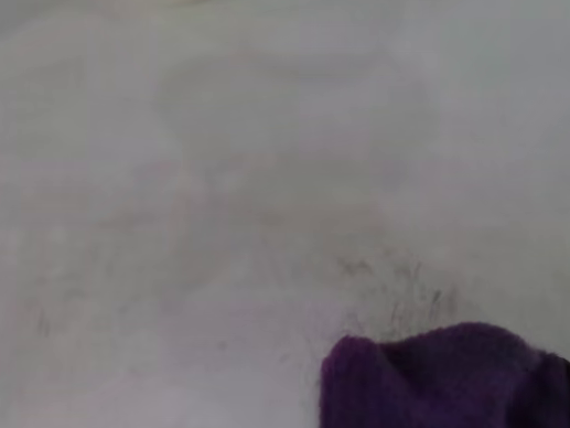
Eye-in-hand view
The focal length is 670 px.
1. What distance separates the spot at <111, 191> from the camera, in centimeters? A rough figure will do.
Roughly 25 centimetres from the viewpoint.
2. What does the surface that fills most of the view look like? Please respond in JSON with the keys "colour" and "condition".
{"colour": "pale grey or off-white", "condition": "smudged, with dark marks"}
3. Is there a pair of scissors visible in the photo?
No, there is no pair of scissors visible in the photo.
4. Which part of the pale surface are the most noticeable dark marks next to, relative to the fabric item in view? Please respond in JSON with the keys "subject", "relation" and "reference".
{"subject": "dark marks", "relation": "next to, just above in the image", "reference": "purple cloth"}
